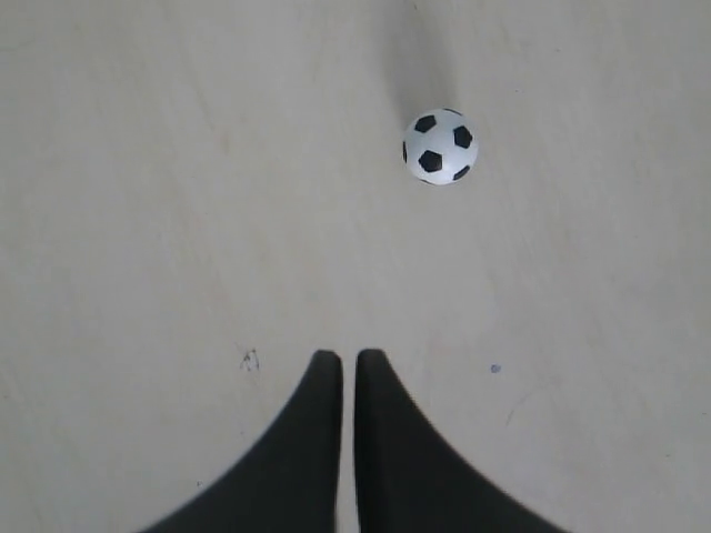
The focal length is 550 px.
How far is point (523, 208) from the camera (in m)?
0.28
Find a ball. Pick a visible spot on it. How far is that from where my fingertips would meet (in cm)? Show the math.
Where the fingertips would meet: at (351, 388), depth ≈ 12.0 cm
Ball: at (440, 147), depth ≈ 24.6 cm
Ahead = object depth − fingertip depth = 24.6 − 12.0 = 12.6 cm
Right of the fingertips ≈ 4.0 cm
Down from the fingertips ≈ -7.5 cm
Distance = √(ahead² + right² + down²) = √(12.6² + 4.0² + (-7.5)²) = 15.2 cm
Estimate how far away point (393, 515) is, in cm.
6.1
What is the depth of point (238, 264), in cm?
29.0
